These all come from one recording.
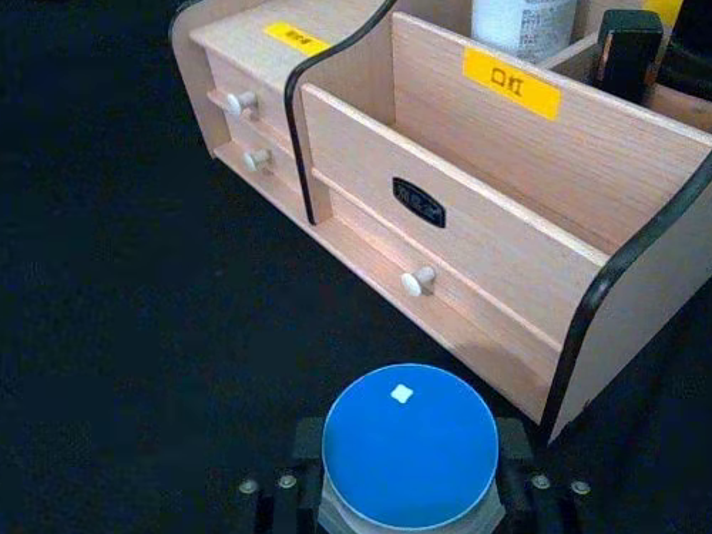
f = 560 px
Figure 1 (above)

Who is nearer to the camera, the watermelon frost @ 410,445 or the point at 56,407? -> the watermelon frost @ 410,445
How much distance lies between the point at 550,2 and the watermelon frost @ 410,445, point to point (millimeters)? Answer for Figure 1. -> 181 mm
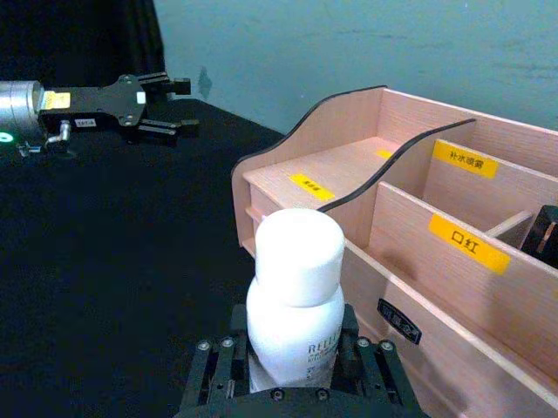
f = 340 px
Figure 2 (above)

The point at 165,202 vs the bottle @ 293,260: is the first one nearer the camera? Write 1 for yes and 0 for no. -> 0
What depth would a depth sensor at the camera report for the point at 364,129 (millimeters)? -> 378 mm
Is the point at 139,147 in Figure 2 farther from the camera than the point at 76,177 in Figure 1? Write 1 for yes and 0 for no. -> 1
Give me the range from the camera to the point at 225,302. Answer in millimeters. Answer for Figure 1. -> 292 mm
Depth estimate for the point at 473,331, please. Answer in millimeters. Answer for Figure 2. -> 211 mm
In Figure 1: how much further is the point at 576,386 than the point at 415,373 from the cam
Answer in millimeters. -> 31 mm
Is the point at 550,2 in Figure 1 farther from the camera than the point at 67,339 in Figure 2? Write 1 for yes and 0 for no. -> 0
